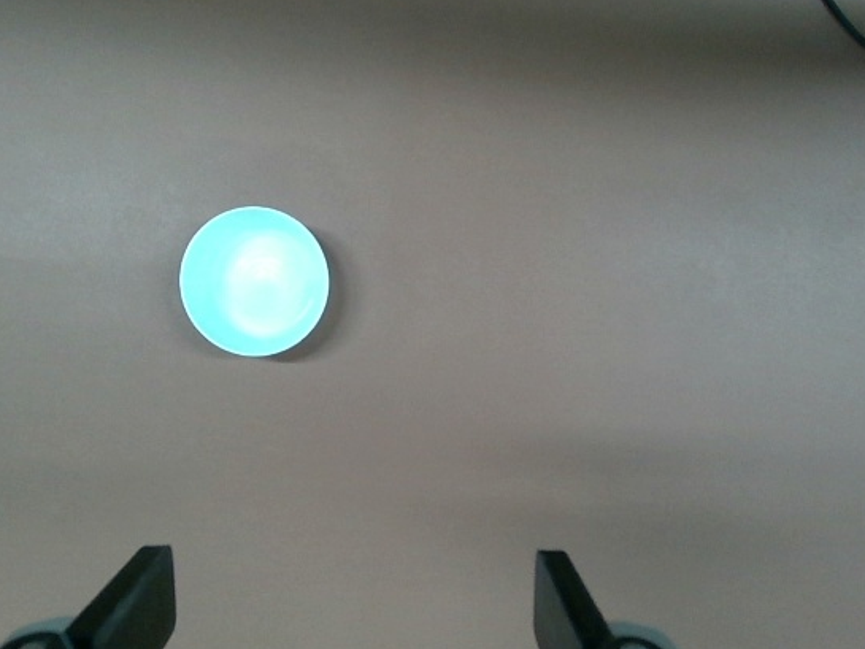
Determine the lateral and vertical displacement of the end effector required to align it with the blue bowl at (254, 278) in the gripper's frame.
left: 11 cm, up: 7 cm

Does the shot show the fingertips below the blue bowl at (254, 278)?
yes

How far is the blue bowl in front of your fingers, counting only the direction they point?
38 cm

